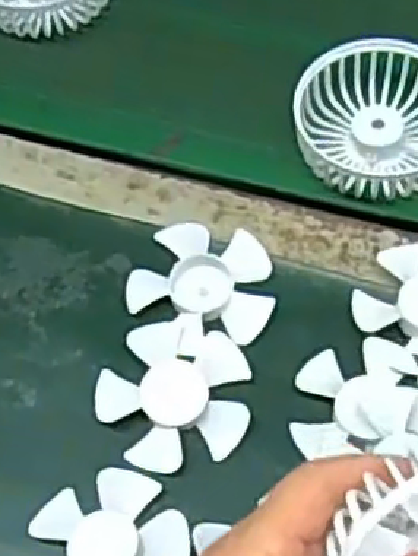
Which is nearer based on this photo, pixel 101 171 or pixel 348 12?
pixel 101 171

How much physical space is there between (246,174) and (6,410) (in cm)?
18.7

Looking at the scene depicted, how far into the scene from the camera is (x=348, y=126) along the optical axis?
538 millimetres

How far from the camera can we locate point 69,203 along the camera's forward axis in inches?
20.78

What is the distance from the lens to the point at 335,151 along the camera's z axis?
540mm

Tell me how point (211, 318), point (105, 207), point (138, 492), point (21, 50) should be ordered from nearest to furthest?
1. point (138, 492)
2. point (211, 318)
3. point (105, 207)
4. point (21, 50)

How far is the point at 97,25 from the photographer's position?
605 millimetres

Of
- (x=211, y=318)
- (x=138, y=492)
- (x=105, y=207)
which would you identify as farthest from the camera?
(x=105, y=207)

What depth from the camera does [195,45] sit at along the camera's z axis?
2.017 feet

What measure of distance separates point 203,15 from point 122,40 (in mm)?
56

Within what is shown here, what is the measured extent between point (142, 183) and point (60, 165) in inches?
1.91

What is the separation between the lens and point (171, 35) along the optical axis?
2.013ft

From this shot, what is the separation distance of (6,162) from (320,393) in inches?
8.95

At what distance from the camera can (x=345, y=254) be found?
0.498 m

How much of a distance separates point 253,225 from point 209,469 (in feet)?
0.459

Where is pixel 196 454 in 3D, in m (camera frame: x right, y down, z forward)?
(-0.006, 0.083, 0.443)

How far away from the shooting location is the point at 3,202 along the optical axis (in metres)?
0.529

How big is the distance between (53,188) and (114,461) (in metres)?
0.169

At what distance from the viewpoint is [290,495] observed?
313 mm

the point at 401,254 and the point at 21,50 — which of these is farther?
the point at 21,50

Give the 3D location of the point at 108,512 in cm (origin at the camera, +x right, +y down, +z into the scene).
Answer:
(-4.5, 10.7, 42.5)

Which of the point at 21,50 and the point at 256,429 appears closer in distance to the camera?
the point at 256,429

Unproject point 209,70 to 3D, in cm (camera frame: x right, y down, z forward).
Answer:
(0.1, -13.0, 61.4)
